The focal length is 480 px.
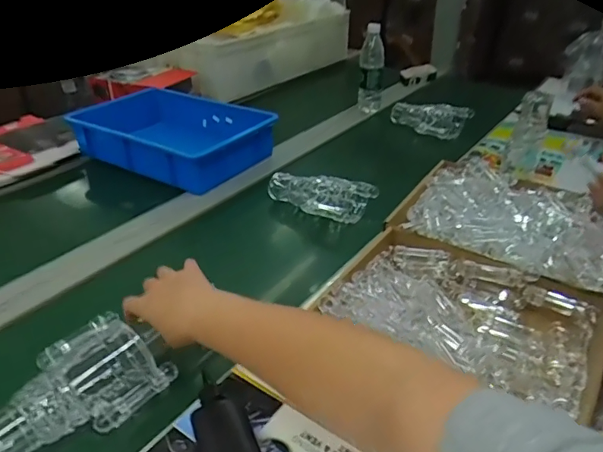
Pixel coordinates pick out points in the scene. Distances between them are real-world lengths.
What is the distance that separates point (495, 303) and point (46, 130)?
3.899 ft

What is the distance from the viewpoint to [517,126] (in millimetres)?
971

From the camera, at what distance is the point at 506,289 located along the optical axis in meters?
0.644

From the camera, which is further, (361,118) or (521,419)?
(361,118)

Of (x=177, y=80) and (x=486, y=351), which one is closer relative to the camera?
(x=486, y=351)

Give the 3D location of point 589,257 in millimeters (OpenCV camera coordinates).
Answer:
(387, 42, 647)

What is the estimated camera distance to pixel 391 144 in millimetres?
1240

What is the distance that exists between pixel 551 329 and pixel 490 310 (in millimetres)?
74

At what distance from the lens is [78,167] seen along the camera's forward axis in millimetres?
1091

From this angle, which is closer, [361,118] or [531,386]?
[531,386]

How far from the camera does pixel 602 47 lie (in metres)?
1.354

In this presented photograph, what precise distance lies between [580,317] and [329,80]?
146.9cm

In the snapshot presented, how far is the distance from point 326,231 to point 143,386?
43.6 centimetres

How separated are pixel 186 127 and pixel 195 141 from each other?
3.9cm

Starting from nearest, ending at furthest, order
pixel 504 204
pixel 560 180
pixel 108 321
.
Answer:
1. pixel 108 321
2. pixel 504 204
3. pixel 560 180

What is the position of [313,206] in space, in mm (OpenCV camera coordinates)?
(21, -34, 849)

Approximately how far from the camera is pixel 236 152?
976mm

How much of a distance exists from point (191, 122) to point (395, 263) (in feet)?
2.266

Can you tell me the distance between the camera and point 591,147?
1.079 meters

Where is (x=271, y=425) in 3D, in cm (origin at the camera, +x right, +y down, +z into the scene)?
(-3.2, 21.0, 50.8)

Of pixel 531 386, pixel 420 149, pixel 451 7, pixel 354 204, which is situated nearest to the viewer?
pixel 531 386

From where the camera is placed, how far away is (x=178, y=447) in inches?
19.16

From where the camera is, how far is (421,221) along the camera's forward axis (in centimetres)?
75.4
